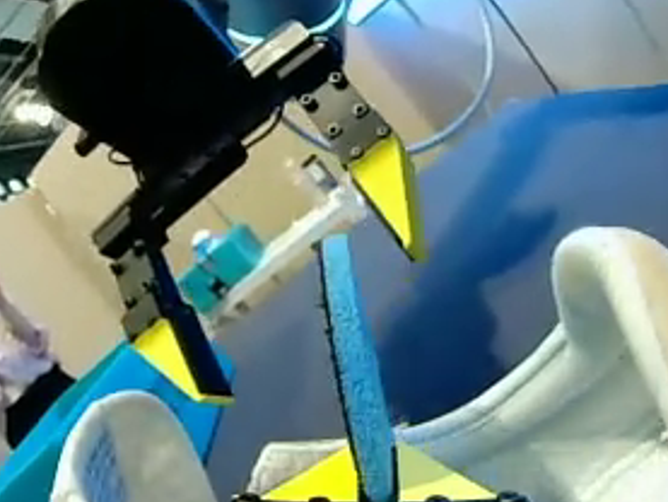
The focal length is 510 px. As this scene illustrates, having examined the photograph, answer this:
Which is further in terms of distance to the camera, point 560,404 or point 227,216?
point 227,216

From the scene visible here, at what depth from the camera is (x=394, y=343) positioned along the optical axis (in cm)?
42.7

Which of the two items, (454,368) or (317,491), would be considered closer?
(317,491)

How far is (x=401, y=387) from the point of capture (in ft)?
1.180

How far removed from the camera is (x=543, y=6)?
1.865 meters

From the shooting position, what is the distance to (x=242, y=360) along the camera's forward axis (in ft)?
2.375

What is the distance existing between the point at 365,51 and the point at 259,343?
153.1 centimetres

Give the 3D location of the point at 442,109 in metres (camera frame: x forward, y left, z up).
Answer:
(1.970, -0.431, 0.570)

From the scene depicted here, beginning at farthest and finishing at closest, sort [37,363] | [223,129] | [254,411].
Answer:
1. [37,363]
2. [254,411]
3. [223,129]

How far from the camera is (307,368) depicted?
1.712ft

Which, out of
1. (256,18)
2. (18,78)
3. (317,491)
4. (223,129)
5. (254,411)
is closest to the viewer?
(317,491)

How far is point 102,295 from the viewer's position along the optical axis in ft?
8.547

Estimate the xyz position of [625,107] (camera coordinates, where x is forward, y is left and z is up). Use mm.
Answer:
(488, -323, 163)

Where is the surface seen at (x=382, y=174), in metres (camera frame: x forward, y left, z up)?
(0.165, -0.016, 0.025)

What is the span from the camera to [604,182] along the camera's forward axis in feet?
1.282

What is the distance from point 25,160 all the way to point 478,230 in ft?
23.872

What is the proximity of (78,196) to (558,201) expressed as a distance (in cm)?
264.4

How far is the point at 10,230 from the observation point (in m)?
2.385

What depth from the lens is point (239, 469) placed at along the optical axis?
425 millimetres

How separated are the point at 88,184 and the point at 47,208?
1.250 ft

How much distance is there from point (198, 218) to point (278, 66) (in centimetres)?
232.2

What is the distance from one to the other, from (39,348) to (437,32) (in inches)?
70.88
